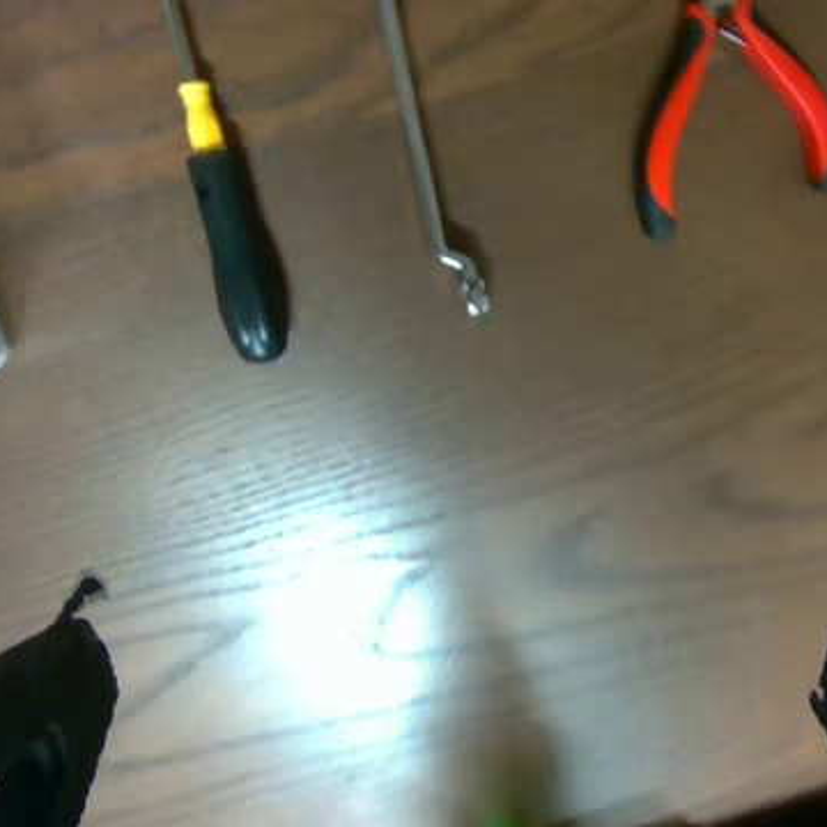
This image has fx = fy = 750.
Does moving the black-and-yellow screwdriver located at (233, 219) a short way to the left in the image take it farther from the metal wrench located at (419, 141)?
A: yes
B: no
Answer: A
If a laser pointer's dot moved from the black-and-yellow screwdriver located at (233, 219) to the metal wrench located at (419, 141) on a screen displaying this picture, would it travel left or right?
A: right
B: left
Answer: A
